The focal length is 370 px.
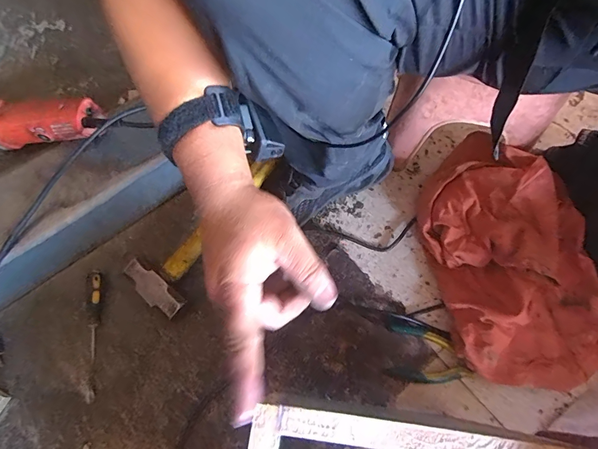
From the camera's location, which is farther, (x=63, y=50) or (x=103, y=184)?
(x=63, y=50)

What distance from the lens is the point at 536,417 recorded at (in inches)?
18.90

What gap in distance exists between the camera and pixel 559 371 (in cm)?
47.9

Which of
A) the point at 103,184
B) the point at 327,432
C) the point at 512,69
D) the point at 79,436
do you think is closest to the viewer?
the point at 327,432

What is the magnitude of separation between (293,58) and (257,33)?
2.8 cm

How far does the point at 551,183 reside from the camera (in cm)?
47.7

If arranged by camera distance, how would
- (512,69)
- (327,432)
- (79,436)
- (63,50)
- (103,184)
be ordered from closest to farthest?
(327,432) → (512,69) → (79,436) → (103,184) → (63,50)

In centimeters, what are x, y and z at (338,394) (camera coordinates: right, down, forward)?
(5.2, 22.4, 48.1)

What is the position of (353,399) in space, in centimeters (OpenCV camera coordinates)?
(7.1, 22.8, 47.7)

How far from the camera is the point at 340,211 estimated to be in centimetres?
58.6

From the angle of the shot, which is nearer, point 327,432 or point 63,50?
point 327,432

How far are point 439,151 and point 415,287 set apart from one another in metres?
0.238

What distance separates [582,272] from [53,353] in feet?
2.406

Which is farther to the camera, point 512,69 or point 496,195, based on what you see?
point 496,195

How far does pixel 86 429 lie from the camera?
1.534 ft

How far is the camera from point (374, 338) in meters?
0.504

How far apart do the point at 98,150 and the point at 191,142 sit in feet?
1.194

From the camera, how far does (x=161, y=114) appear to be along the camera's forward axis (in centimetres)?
29.5

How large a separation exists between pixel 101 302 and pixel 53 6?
0.633m

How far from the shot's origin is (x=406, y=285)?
538 millimetres

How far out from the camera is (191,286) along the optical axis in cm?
54.9

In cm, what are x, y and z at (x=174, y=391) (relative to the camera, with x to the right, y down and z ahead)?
(-16.5, 22.0, 48.5)

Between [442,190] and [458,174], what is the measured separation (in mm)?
34
